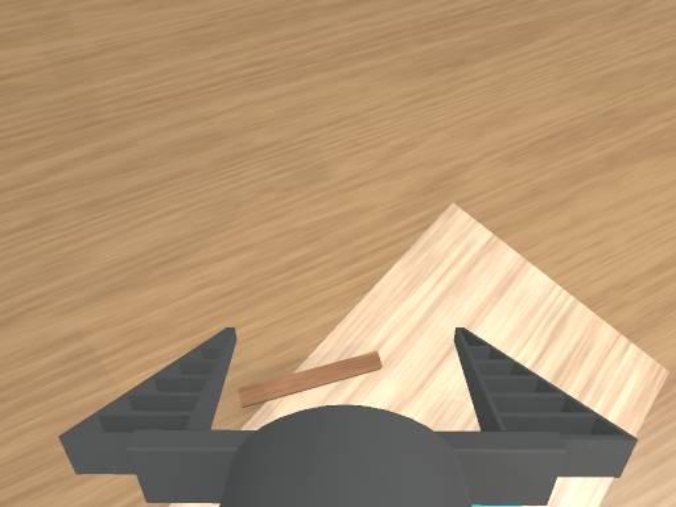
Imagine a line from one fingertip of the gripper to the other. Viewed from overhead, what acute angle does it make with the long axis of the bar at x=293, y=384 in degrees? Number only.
16
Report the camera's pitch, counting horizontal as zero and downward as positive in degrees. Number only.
66
